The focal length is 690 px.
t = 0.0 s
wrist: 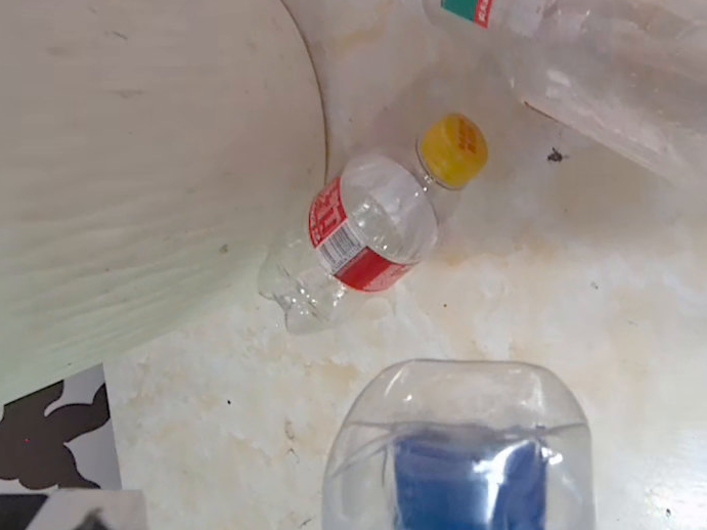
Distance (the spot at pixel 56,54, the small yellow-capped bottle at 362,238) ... 6.2 inches.
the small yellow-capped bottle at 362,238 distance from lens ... 13.3 inches.
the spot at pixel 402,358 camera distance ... 16.7 inches.
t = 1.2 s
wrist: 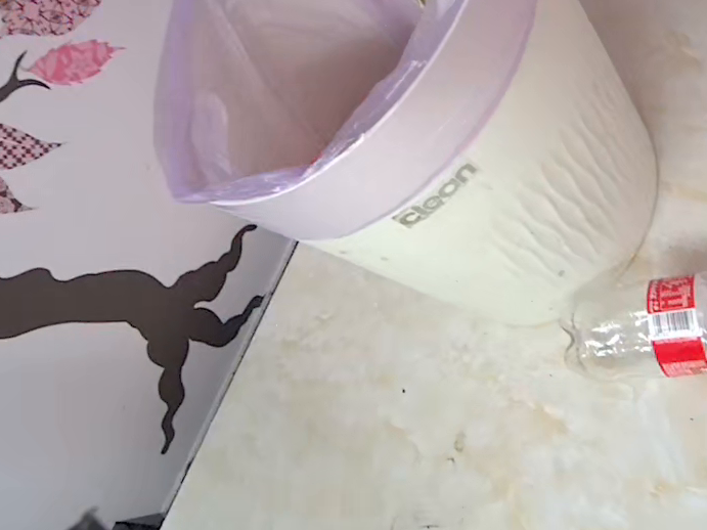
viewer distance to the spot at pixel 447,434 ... 23.2 inches.
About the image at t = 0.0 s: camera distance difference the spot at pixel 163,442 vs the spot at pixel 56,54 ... 14.0 inches.
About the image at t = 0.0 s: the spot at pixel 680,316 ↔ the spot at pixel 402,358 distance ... 7.0 inches.
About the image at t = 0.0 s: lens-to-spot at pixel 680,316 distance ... 11.3 inches.
